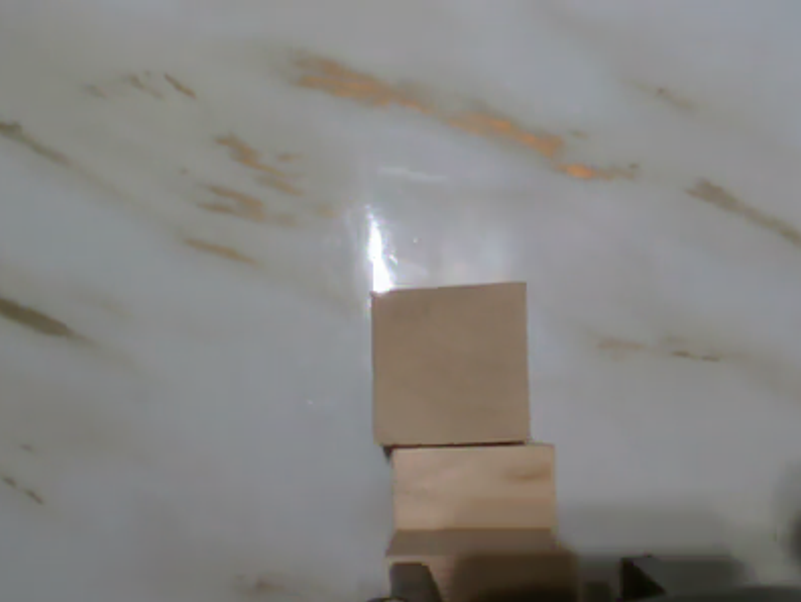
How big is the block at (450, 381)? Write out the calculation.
Actual size: about 4.8 cm
Edge pixels: (447, 287), (452, 442)
Size in the image = sqrt((452 - 447)^2 + (442 - 287)^2) = 155 px
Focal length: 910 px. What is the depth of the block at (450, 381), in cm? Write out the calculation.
Distance = focal length * actual size / size in the image = 910 * 4.8 / 155 = 28.2 cm
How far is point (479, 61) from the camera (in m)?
0.333
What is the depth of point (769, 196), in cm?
32.1
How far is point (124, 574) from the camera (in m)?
0.336
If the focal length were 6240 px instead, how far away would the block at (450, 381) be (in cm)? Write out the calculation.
Distance = focal length * actual size / size in the image = 6240 * 4.8 / 155 = 193.2 cm
